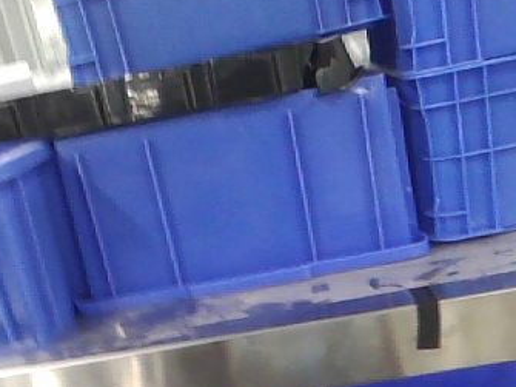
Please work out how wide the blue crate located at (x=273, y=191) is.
16.8 cm

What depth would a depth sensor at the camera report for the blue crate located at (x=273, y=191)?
72.0 cm

